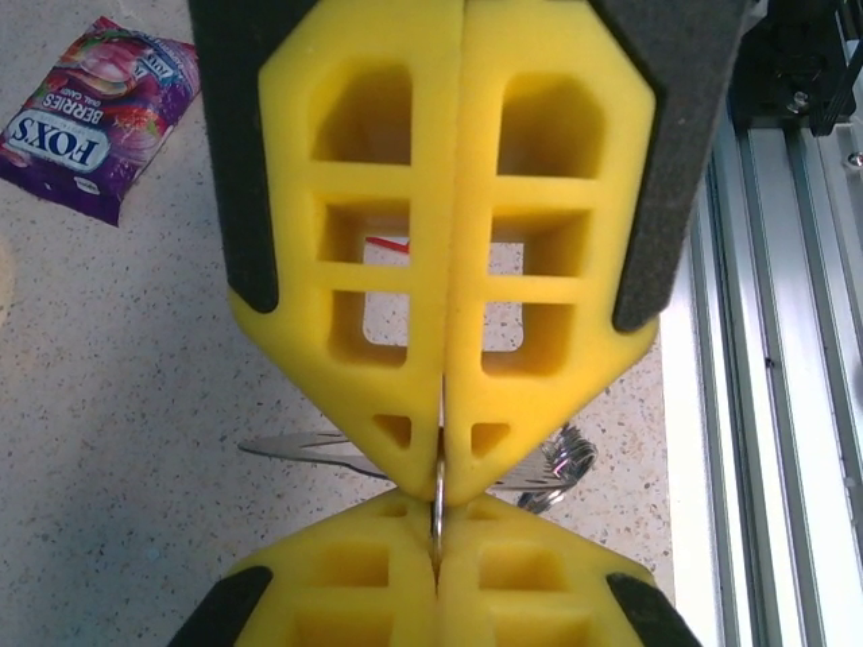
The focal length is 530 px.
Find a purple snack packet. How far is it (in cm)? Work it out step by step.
Location: (112, 100)
Edge pixels: (46, 199), (146, 35)
Size in pixels = sqrt((146 - 46)^2 + (199 - 35)^2) = 192 px
True size: about 15.0 cm
Depth = focal length * true size / size in pixels = 530 * 15.0 / 192 = 41.4 cm
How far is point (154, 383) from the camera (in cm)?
33.5
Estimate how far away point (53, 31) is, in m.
0.479
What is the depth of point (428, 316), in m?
0.062
